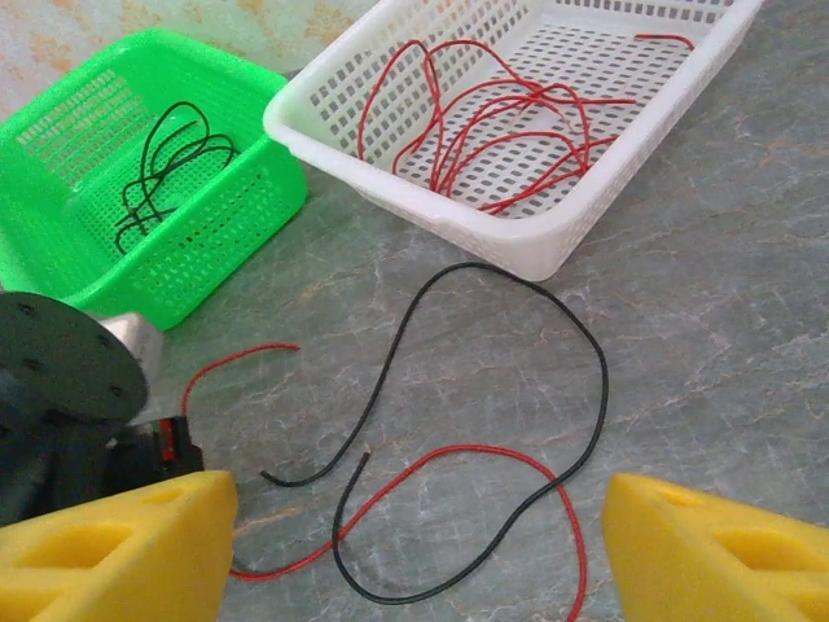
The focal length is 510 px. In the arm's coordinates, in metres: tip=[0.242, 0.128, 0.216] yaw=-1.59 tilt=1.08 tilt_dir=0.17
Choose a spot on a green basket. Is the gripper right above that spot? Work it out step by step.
Green basket: pixel (246, 209)
Where the gripper would land: (554, 591)
Error right in the picture ~ -0.199 m
Error up in the picture ~ 0.272 m
Picture right, in the arm's axes = (cos(yaw), sin(yaw)) = (cos(-1.59), sin(-1.59)) = (-0.019, -1.000)
Picture up, in the arm's axes = (-sin(yaw), cos(yaw)) = (1.000, -0.019)
Move = error right * picture right + error up * picture up = -0.199 * (-0.019, -1.000) + 0.272 * (1.000, -0.019) = (0.276, 0.194) m
New position = tip + move = (0.242, 0.128) + (0.276, 0.194) = (0.518, 0.322) m
Distance to move = sqrt(0.276**2 + 0.194**2) = 0.337 m
Lined up (within 0.02 m)? 0.337 >= 0.02, so no
